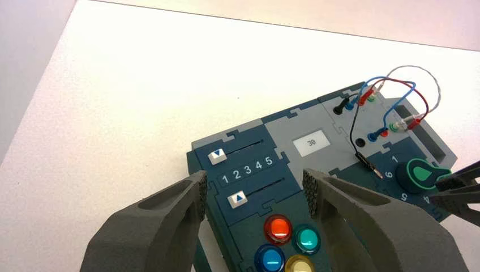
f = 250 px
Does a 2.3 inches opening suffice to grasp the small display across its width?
yes
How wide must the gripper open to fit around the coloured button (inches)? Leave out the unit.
1.2
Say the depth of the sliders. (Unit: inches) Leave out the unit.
10.5
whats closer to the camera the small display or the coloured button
coloured button
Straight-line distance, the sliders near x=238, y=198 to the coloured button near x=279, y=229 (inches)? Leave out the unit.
2.1
